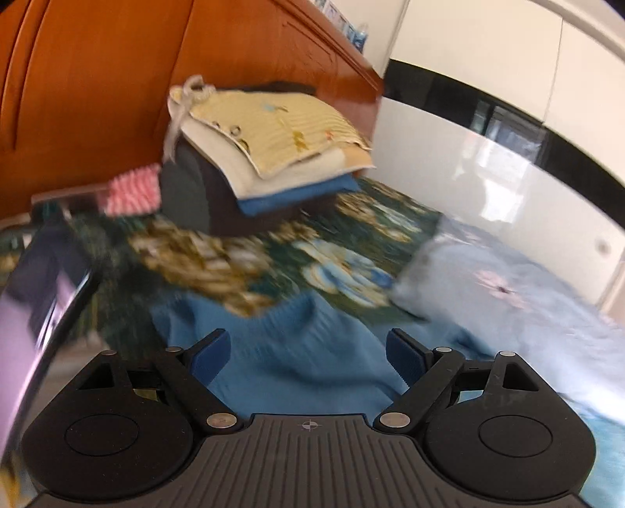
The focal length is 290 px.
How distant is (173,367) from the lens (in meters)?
0.082

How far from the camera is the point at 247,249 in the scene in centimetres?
45.4

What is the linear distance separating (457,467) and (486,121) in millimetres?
1945

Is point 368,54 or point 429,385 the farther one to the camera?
point 368,54

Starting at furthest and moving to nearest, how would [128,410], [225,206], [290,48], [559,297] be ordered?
[559,297], [290,48], [225,206], [128,410]

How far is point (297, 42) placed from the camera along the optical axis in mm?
624

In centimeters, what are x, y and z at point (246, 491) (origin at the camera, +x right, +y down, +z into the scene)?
(-1.1, 4.0, 4.0)

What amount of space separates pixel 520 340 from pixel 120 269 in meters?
0.581

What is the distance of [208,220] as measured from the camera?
0.434 metres

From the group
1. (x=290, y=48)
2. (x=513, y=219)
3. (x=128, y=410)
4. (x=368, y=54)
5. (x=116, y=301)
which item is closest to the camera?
(x=128, y=410)

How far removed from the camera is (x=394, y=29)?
1395 mm

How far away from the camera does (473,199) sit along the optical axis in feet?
5.123

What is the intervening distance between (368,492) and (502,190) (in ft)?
6.264

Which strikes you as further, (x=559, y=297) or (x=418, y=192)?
(x=418, y=192)

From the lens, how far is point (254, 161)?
0.374 metres

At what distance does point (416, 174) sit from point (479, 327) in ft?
4.904

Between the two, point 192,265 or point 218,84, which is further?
point 218,84

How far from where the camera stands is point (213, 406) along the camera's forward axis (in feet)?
0.215

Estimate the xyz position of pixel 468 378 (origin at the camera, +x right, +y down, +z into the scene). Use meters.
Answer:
(0.052, 0.036, 0.082)

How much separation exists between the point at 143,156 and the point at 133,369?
1.586ft

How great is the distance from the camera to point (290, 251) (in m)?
0.503

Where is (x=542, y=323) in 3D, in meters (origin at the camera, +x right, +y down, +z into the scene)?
(0.431, 0.102, 0.408)

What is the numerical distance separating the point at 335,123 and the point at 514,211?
59.70 inches
